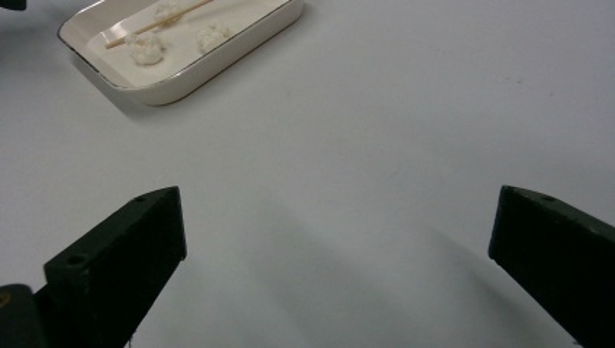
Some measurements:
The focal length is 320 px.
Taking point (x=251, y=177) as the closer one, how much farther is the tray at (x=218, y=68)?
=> 48 mm more distance.
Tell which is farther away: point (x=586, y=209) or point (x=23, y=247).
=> Point (x=23, y=247) is deeper.
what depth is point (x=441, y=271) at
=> 108 mm.
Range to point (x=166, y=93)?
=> Roughly 177 mm.
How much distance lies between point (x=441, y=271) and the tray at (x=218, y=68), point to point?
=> Around 164 mm, point to point.
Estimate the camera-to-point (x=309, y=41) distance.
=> Close to 205 mm.
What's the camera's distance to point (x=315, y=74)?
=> It's roughly 183 mm from the lens.
